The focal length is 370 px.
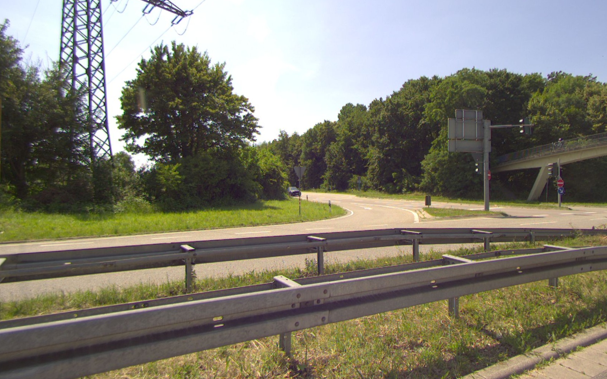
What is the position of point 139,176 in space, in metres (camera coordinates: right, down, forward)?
(-9.79, -0.76, 22.27)

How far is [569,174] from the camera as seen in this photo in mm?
46879

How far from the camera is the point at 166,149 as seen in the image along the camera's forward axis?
2579 cm

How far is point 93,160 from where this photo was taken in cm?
2274

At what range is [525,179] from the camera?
54.8 metres

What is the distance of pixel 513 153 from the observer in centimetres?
5403

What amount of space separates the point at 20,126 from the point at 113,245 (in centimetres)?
1472

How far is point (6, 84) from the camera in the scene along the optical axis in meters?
17.9

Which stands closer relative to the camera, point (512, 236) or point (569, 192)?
point (512, 236)

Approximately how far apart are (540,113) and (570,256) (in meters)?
54.7

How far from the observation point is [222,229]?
14.1 m

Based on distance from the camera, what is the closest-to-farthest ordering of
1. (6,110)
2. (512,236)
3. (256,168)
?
(512,236)
(6,110)
(256,168)

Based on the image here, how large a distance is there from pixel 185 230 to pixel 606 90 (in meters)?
60.8

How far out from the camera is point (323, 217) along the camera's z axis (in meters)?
20.9

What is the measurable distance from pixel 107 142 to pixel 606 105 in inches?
2411

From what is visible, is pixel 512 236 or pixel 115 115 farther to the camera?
pixel 115 115

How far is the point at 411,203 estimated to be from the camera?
35.6 metres

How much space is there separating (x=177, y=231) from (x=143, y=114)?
16.9 m

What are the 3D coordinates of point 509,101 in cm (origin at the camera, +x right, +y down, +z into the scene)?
(3037, -1249, 5432)

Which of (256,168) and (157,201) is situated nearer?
(157,201)

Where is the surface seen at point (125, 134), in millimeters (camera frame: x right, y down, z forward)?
(-13530, -4024, 28358)

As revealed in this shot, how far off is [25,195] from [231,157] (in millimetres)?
13399

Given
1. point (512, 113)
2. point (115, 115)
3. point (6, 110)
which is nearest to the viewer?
point (6, 110)
